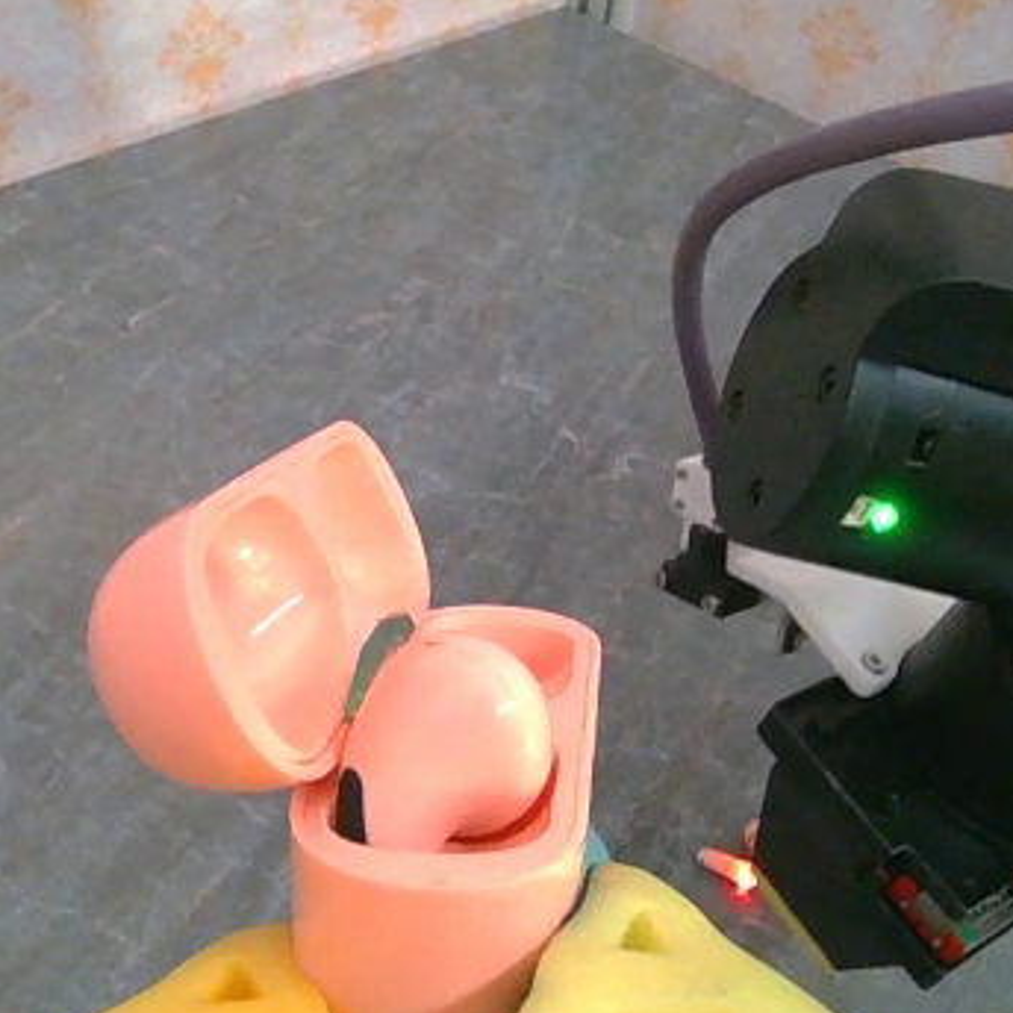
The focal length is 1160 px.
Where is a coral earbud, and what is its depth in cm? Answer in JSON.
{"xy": [452, 734], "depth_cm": 8.8}
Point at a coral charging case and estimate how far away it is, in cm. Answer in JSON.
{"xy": [234, 616], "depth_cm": 9.3}
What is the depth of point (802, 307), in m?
0.208
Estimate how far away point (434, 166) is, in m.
0.687
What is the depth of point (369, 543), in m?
0.109
